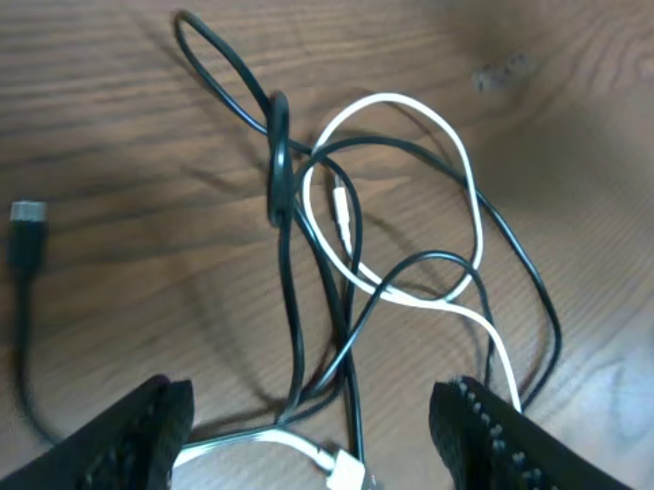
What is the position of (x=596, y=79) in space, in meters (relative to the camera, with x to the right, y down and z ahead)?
(0.248, -0.153, 0.413)

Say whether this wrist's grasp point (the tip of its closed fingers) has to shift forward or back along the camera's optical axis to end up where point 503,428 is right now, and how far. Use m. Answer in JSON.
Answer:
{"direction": "back", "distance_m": 0.024}

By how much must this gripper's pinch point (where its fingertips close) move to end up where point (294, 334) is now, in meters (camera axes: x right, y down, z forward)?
(-0.010, 0.005, 0.100)

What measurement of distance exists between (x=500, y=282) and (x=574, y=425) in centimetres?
10.2

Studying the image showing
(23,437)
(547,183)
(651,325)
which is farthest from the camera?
(651,325)

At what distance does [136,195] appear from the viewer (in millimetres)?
175

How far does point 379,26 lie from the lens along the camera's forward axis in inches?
10.85

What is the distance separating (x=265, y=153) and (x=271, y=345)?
90 mm

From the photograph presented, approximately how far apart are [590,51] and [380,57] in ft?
0.90

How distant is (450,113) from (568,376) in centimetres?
18.6

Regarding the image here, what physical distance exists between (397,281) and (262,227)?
7.8cm

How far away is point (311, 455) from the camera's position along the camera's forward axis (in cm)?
18.4

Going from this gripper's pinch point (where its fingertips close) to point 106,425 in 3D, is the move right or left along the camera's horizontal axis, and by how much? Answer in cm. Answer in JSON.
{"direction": "left", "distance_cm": 3.1}

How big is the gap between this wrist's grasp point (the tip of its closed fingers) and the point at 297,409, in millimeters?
101

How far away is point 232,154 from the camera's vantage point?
0.663 feet

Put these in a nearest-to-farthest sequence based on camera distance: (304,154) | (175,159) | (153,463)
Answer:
(153,463), (175,159), (304,154)

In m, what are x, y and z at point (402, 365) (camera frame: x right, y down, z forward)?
(0.038, 0.060, 0.223)

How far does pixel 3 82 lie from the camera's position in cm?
16.0

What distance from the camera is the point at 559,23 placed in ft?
1.32

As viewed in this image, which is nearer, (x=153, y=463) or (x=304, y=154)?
(x=153, y=463)

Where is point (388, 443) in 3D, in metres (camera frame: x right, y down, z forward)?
(0.029, 0.093, 0.208)

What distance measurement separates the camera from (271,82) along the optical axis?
0.732 feet

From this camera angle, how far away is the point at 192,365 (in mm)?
171

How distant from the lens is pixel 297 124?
0.23 meters

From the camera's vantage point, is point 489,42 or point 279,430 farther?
point 489,42

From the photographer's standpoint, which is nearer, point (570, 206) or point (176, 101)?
point (176, 101)

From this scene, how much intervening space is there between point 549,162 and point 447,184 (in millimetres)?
117
